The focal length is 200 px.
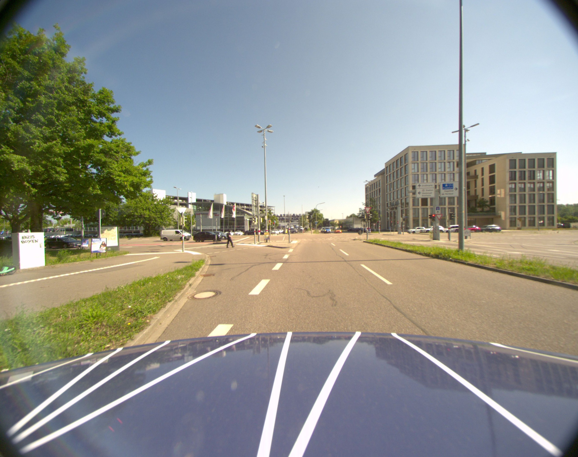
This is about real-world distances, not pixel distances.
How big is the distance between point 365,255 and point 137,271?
37.5ft

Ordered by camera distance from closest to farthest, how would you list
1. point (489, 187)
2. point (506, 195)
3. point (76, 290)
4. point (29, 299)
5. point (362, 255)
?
point (29, 299), point (76, 290), point (362, 255), point (506, 195), point (489, 187)

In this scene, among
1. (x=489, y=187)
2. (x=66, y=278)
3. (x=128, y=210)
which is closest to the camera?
(x=66, y=278)

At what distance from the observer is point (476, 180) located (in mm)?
72015

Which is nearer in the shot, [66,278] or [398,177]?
[66,278]

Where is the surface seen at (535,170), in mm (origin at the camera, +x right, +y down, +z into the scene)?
(74737, -18228, 61693)

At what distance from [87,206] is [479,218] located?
305 feet

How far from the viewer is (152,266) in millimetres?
9469

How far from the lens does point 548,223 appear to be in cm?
6229

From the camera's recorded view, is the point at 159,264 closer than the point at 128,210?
Yes

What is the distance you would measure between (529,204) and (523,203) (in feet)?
5.67

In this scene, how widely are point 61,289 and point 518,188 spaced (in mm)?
96044

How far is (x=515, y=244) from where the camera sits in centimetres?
1951

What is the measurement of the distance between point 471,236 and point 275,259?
35.6 meters

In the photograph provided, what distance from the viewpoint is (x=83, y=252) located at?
18.8m

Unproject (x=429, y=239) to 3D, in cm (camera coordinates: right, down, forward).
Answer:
(1930, 119, 2804)

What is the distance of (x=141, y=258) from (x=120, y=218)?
2113 inches

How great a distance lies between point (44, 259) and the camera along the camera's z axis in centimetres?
864

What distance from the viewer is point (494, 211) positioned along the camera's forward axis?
64.7 m

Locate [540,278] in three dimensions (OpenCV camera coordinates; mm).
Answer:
(6649, 1274, 5395)

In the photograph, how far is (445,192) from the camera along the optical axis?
76.3ft

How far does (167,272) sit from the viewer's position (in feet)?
26.6

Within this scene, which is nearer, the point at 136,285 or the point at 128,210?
the point at 136,285
